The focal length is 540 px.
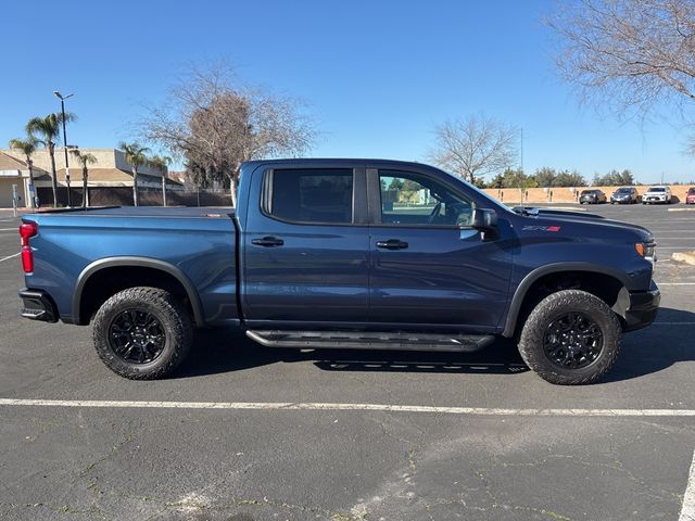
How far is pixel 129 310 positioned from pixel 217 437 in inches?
64.3

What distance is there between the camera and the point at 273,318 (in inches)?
189

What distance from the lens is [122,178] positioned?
5625 cm

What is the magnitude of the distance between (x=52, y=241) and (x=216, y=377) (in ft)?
6.10

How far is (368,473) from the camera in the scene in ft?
10.9

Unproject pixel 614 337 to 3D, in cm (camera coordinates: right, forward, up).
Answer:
(226, 461, -65)

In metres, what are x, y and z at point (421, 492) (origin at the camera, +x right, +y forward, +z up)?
(0.43, 3.12, -1.33)

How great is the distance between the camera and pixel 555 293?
4.72 metres

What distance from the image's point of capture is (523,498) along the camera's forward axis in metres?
3.05

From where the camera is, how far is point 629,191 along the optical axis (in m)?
47.4

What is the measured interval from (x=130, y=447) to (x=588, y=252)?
3.84m

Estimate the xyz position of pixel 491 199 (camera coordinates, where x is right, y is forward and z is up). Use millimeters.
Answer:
(1290, 4863, 550)

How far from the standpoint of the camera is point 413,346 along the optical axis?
4.58 meters

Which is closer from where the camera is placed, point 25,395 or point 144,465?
point 144,465

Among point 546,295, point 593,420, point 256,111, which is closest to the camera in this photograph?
point 593,420

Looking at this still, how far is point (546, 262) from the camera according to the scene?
4.56 meters

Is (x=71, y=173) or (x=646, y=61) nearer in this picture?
(x=646, y=61)

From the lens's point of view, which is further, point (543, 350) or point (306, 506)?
point (543, 350)

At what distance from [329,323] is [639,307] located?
2679mm

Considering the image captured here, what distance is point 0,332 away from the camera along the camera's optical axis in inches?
251

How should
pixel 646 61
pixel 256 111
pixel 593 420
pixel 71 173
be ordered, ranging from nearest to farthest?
pixel 593 420 → pixel 646 61 → pixel 256 111 → pixel 71 173

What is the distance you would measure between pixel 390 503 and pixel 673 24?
10265mm

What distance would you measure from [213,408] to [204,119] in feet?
70.2
